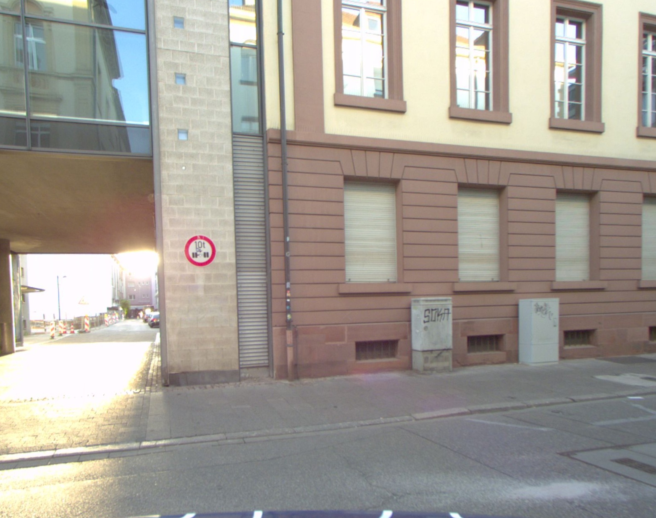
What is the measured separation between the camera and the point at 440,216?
350 inches

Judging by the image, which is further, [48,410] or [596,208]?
[596,208]

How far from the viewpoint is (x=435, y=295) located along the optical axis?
28.4 ft

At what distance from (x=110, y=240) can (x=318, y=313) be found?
10.1m

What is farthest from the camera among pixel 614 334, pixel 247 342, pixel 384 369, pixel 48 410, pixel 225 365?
pixel 614 334

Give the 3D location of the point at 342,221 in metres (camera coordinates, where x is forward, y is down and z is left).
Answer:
(7.91, -0.71, -0.19)

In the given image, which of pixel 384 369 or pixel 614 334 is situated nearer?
pixel 384 369

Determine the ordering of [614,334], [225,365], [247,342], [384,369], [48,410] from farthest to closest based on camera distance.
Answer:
[614,334]
[384,369]
[247,342]
[225,365]
[48,410]

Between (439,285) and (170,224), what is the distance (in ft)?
18.4

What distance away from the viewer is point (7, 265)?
1230 centimetres

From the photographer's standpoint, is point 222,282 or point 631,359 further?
point 631,359

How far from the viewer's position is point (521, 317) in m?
9.38

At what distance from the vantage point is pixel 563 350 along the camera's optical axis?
9.81 m

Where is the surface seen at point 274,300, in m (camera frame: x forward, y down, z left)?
(7.17, 0.79, 1.06)

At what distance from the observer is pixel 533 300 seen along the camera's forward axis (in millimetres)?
9728

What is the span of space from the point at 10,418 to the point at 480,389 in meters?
7.99

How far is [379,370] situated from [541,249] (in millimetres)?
4867

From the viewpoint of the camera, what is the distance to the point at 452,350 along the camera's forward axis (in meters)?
8.60

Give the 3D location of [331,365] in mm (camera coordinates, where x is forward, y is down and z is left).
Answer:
(7420, 2096, -13)

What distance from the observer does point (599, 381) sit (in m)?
8.41

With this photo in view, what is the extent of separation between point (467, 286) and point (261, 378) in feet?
16.8

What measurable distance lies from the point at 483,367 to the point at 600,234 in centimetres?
462

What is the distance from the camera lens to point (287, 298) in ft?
23.0
